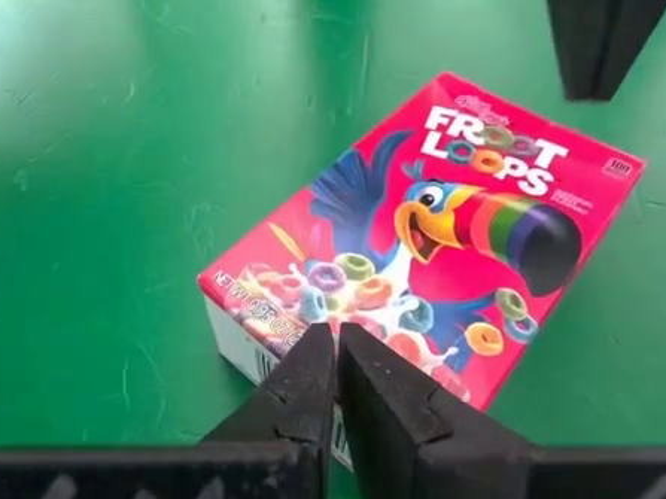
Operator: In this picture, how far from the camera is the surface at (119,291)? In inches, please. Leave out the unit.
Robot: 6.2
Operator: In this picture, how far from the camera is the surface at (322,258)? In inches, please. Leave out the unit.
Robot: 4.7
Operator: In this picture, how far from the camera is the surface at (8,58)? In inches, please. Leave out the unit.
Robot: 9.3
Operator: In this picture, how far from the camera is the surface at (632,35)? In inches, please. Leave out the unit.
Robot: 5.3
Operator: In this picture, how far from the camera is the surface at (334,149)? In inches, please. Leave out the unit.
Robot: 8.1
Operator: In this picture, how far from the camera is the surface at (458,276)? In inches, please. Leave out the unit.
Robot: 4.7
